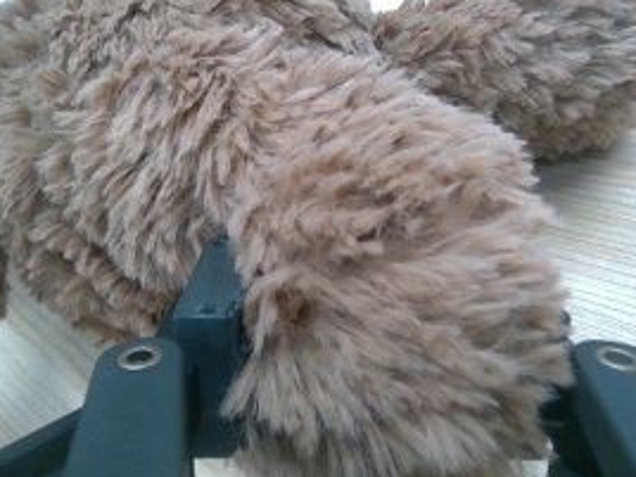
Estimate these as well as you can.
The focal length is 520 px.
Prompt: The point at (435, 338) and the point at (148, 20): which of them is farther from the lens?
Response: the point at (148, 20)

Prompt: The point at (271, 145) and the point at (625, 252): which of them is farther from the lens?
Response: the point at (625, 252)

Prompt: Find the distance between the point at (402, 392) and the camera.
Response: 67mm

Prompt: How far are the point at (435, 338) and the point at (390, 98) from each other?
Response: 41mm

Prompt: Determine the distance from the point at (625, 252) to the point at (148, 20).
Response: 135mm

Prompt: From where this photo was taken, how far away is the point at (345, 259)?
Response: 73mm

